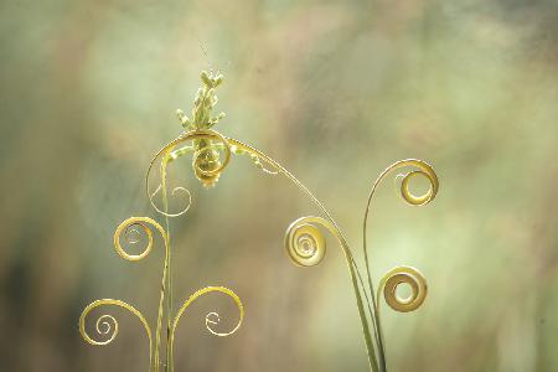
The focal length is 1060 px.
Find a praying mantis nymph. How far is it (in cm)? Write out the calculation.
Pixel: (205, 123)
Endpoints: (201, 72), (212, 186)
Size in the image = √((212 - 201)² + (186 - 72)²) = 115 px
Real size ≈ 1.8 cm
Depth = focal length × real size / size in the image = 1060 × 1.8 / 115 = 16.6 cm
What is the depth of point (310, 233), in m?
0.164
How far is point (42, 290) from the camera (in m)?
0.215
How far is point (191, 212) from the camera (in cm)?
22.0
